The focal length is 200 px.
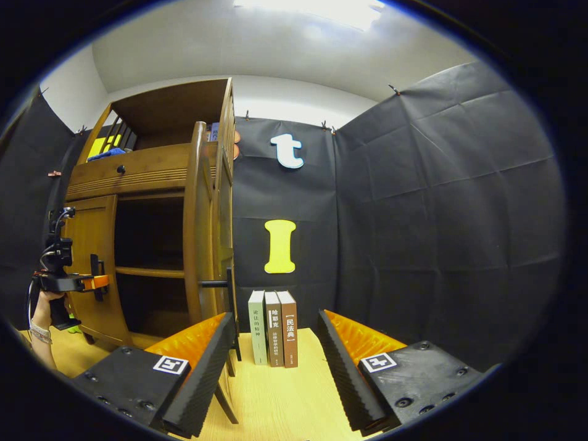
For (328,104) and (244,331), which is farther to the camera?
(328,104)

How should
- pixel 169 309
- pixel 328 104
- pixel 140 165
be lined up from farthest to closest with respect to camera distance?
pixel 328 104 → pixel 169 309 → pixel 140 165

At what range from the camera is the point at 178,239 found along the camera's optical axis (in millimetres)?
734

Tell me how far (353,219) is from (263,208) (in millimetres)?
505

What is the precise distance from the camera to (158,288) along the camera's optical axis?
2.217 ft

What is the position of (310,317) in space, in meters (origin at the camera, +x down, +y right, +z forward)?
(0.655, 0.113, 1.046)

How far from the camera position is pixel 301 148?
1213mm

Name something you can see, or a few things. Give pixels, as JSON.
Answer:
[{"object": "tabletop", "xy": [284, 399]}]

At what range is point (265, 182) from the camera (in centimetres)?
109.1

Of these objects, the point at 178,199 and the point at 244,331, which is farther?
the point at 244,331

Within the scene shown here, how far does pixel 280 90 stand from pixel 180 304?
220.7 cm

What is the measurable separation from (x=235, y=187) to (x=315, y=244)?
1.905ft

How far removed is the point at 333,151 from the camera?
1283 millimetres

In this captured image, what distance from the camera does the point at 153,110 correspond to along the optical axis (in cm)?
61.3

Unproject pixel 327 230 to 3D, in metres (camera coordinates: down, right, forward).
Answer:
(0.070, 0.202, 1.157)

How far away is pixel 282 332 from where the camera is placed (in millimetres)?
483

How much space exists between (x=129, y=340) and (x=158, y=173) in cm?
56.4

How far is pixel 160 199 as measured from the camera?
0.440m
